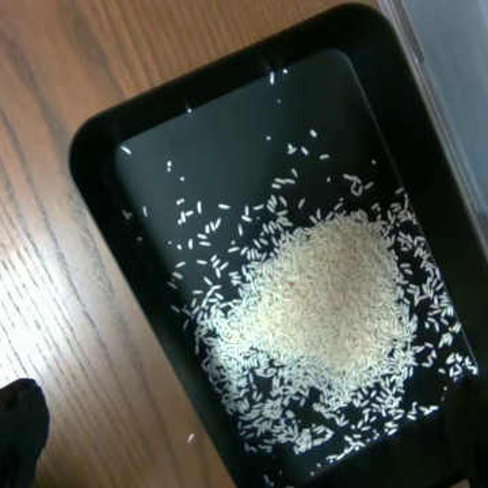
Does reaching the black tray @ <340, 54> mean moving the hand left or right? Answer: It's right for the black tray @ <340, 54>.
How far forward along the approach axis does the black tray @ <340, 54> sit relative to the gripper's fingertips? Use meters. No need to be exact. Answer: Approx. 0.22 m.
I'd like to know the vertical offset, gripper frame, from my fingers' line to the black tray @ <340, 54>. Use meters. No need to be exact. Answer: Estimate: 0.06 m up.
